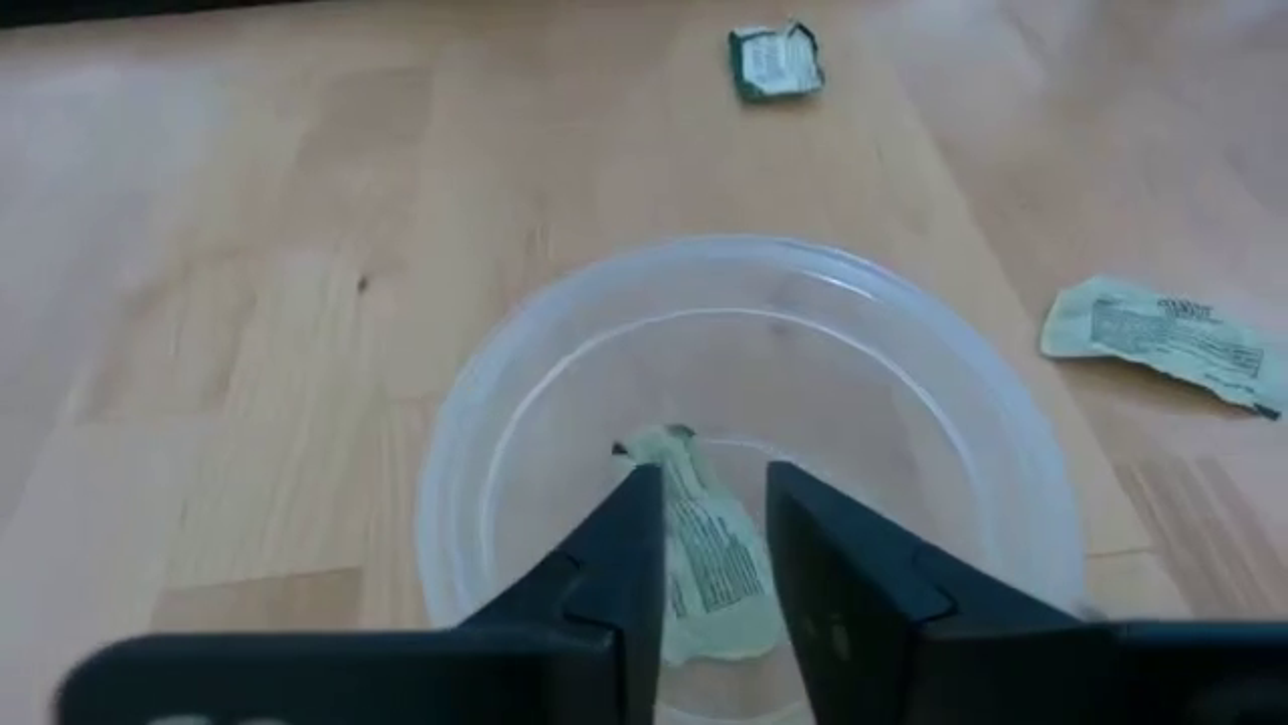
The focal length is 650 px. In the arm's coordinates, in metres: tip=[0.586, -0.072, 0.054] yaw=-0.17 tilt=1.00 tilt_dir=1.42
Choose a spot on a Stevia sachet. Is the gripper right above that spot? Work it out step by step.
Stevia sachet: pixel (705, 564)
Where the gripper would land: (703, 543)
Gap right in the picture: about 0.000 m
Gap up in the picture: about -0.004 m
Picture right, in the arm's axes = (cos(yaw), sin(yaw)) = (cos(-0.17), sin(-0.17)) = (0.986, -0.169)
Picture up, in the arm's axes = (-sin(yaw), cos(yaw)) = (0.169, 0.986)
Move = gap right * picture right + gap up * picture up = 0.000 * (0.986, -0.169) + (-0.004) * (0.169, 0.986) = (-0.001, -0.004) m
Target = tip + move = (0.586, -0.072) + (-0.001, -0.004) = (0.585, -0.076) m
Length of the move = sqrt((-0.001)^2 + (-0.004)^2) = 0.004 m
Lined up (within 0.02 m)? 0.004 < 0.02, so yes
